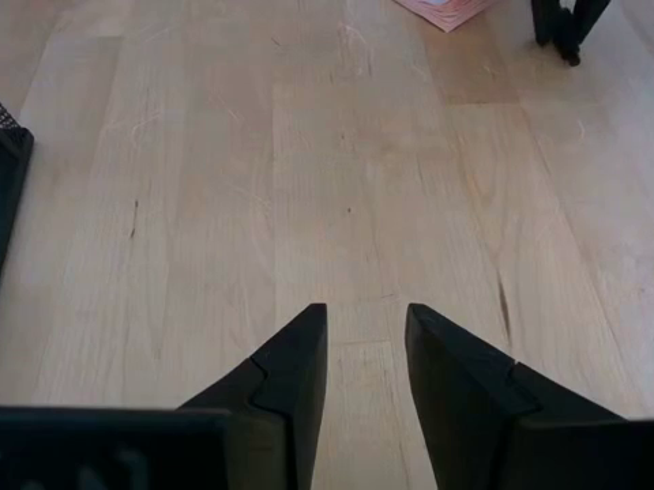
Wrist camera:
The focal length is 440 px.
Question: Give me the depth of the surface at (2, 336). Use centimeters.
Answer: 17.7 cm

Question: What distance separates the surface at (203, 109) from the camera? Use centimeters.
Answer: 24.6 cm

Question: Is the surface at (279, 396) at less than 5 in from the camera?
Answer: yes

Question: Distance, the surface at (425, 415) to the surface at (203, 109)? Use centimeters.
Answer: 21.2 cm

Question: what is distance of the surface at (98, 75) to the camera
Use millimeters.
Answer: 258 mm

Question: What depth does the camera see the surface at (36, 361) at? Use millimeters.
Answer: 173 mm

